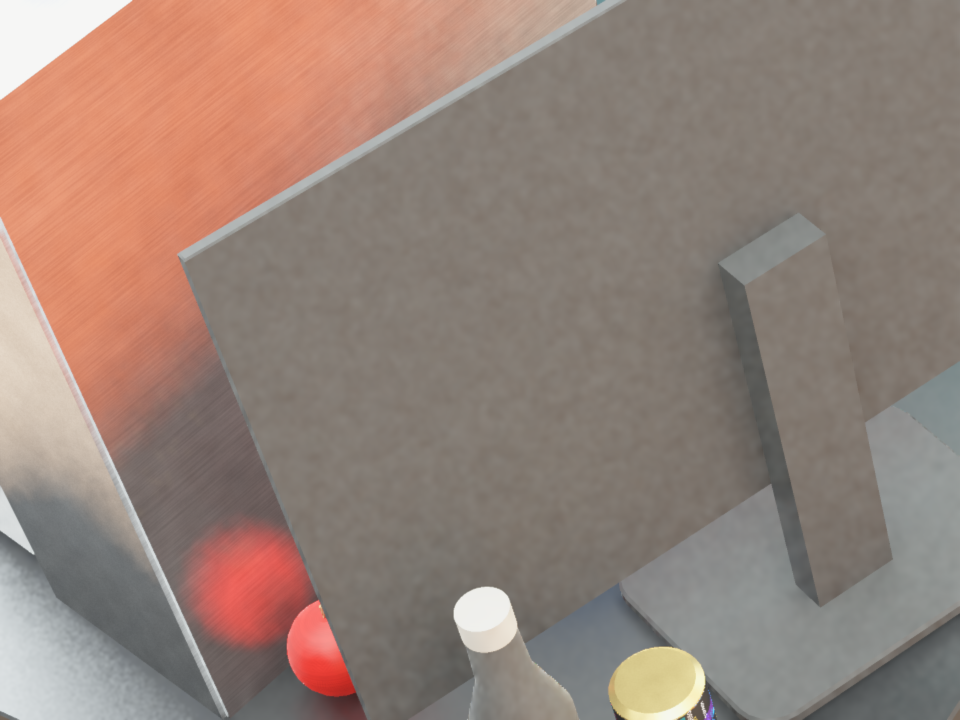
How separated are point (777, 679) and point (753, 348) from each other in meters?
0.23

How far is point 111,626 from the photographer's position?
1.94 metres

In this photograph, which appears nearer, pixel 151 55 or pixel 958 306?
pixel 151 55

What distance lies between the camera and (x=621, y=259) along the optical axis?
5.304ft

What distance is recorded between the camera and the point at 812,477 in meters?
1.75

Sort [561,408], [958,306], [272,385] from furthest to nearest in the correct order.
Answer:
[958,306], [561,408], [272,385]

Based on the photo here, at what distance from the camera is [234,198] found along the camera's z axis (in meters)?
1.71

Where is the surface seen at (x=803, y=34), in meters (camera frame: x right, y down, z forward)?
(0.170, -0.171, 1.602)

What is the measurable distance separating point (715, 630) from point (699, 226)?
0.998 feet

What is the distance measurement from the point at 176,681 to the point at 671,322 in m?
0.44

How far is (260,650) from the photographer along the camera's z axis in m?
1.88

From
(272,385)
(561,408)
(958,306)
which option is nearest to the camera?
(272,385)

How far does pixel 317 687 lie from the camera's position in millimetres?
1849

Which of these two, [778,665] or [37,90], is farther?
[778,665]

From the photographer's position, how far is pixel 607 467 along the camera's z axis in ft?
5.57

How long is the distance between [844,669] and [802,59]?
384mm

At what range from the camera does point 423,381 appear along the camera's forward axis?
5.201ft

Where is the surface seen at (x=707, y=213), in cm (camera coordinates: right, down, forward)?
(12.2, -7.8, 163.4)

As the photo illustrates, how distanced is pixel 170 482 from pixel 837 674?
0.40 meters

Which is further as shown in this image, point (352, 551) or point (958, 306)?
point (958, 306)

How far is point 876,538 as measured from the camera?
1.82 metres

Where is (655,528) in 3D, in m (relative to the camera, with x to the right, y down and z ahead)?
(0.100, 0.096, 1.746)

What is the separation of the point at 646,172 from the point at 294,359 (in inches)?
8.44
